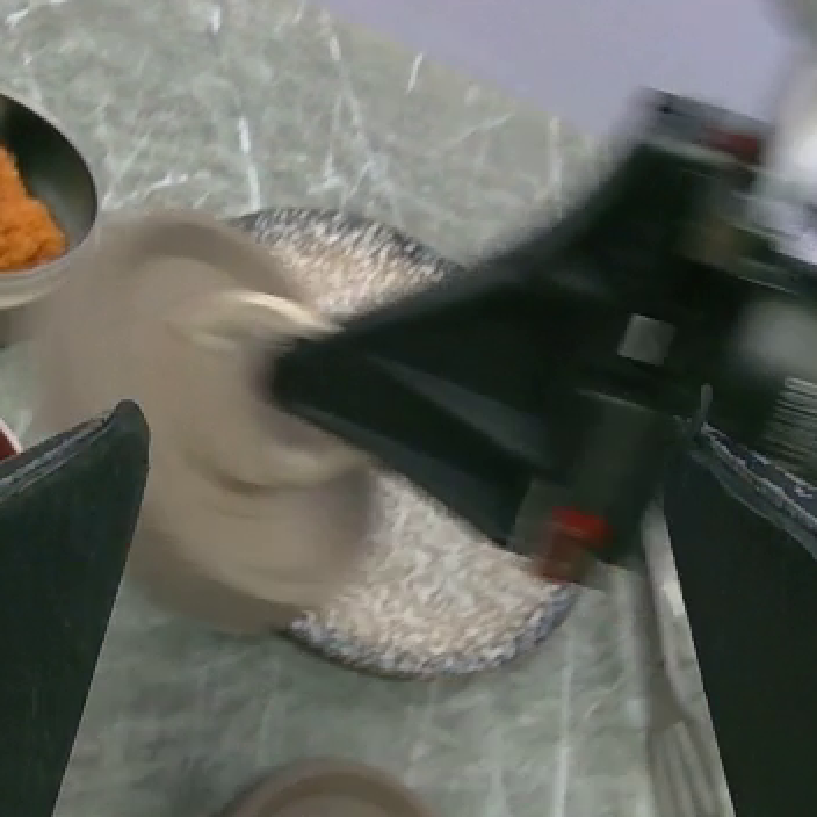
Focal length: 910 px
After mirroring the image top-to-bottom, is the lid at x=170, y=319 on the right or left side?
left
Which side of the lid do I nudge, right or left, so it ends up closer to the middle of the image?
left
